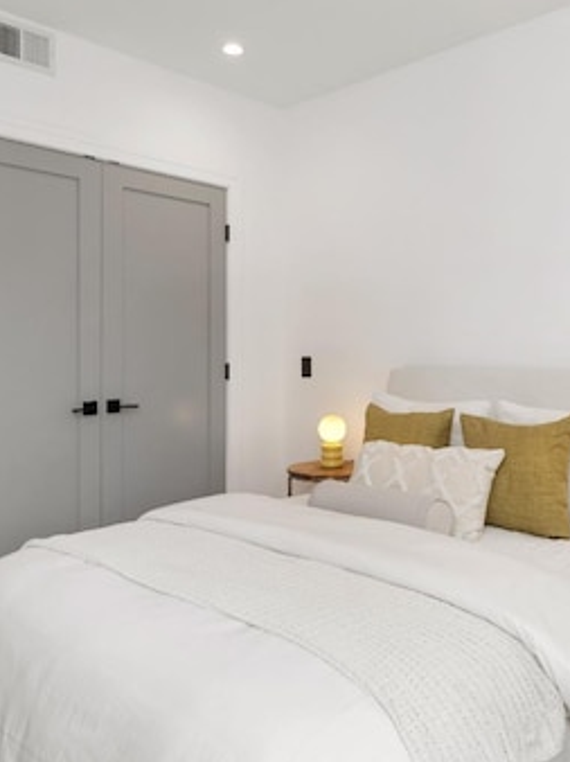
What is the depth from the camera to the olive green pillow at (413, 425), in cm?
299.6
